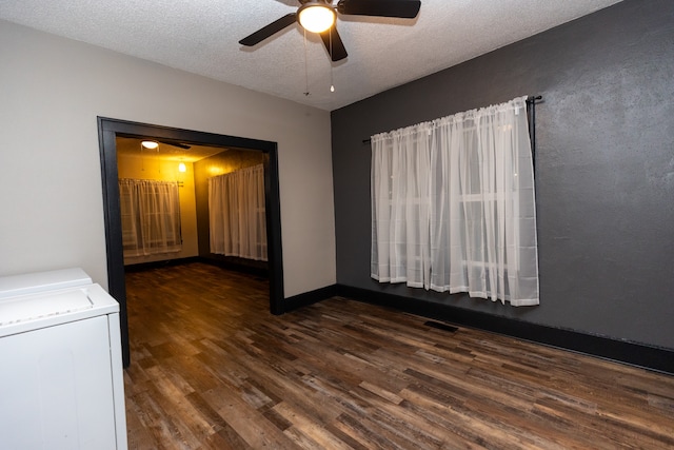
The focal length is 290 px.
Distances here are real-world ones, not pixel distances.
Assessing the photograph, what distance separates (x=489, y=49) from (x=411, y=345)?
281 cm

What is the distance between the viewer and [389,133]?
137 inches

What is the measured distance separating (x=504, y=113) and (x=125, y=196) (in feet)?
23.5

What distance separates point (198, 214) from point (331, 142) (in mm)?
4886

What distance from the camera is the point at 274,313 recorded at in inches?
140

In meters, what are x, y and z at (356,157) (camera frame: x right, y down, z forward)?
(0.26, -0.90, 3.92)

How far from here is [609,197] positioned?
7.34 feet

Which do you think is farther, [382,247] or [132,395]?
[382,247]

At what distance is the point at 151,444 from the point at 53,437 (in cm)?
57

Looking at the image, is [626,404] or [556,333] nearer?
[626,404]

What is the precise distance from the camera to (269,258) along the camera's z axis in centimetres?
361

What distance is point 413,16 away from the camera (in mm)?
1747

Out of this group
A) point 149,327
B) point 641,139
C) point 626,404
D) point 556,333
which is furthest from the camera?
point 149,327

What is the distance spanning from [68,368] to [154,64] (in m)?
2.57

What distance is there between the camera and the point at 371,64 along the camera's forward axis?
286 centimetres

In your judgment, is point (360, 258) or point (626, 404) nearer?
point (626, 404)

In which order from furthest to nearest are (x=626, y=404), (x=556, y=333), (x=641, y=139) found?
(x=556, y=333), (x=641, y=139), (x=626, y=404)

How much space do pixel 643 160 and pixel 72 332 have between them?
11.6 ft

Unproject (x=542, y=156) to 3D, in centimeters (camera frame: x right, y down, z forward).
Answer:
(177, -59, 251)

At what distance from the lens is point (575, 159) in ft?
7.74

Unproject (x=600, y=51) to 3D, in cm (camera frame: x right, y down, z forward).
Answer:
(200, -132, 222)

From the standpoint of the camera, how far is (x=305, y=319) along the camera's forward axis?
3381mm

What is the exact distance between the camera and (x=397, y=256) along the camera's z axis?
343 centimetres
